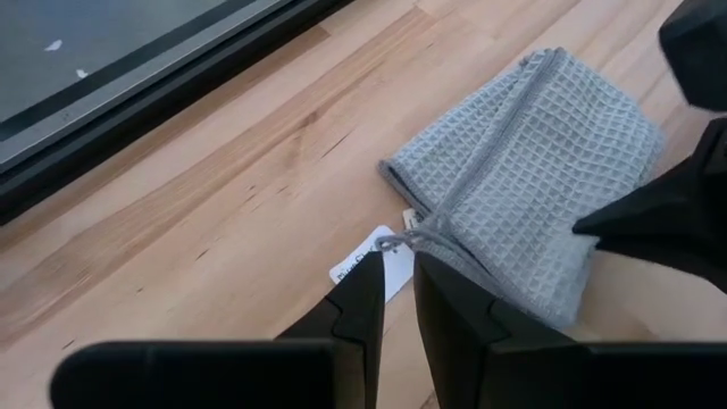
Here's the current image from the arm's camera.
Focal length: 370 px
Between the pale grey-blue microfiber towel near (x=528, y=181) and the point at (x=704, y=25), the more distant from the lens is the pale grey-blue microfiber towel near (x=528, y=181).
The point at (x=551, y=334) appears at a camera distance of 61 millimeters.
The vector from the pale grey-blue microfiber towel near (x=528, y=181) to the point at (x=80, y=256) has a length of 270 millimeters.
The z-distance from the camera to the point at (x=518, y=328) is 62 millimeters.
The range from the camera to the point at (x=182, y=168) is 232 millimeters.
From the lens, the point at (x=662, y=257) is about 181 millimeters away.
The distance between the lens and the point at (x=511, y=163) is 236 millimeters.
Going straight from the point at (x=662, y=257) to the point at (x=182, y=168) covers 274 millimeters.
